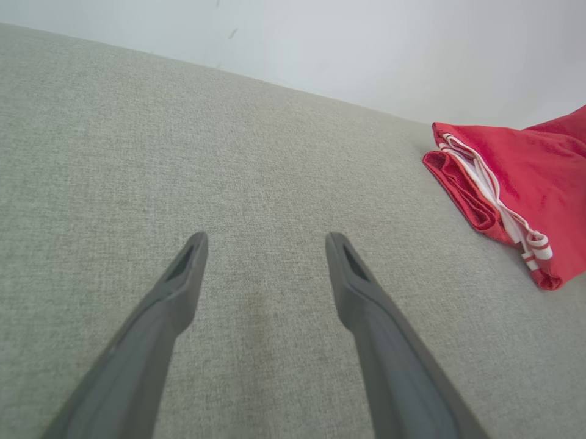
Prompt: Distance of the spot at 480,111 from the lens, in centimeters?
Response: 78.0 centimeters

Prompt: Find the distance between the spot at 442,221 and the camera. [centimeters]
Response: 26.5 centimeters

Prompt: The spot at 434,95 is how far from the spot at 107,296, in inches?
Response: 30.1 inches

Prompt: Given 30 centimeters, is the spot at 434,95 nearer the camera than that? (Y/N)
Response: N

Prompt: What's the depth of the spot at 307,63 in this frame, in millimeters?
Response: 539 millimeters

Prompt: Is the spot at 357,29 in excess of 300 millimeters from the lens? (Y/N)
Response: Y

